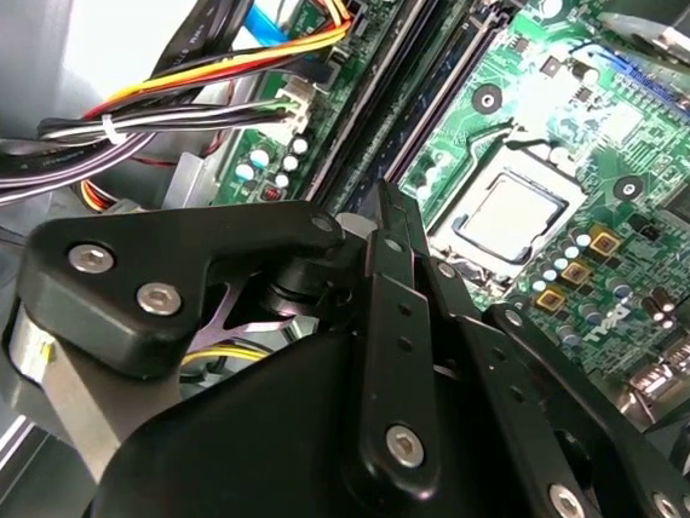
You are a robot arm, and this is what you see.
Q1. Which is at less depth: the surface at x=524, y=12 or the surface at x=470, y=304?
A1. The surface at x=470, y=304.

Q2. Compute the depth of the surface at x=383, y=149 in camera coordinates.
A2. Around 19.7 centimetres.

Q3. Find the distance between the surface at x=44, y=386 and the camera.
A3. Around 7.6 centimetres.

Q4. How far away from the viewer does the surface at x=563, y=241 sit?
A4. Around 21.8 centimetres.

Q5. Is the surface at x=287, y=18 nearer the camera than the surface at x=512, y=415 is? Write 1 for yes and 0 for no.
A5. 0

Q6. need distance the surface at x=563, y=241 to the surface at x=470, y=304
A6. Around 12.4 centimetres.

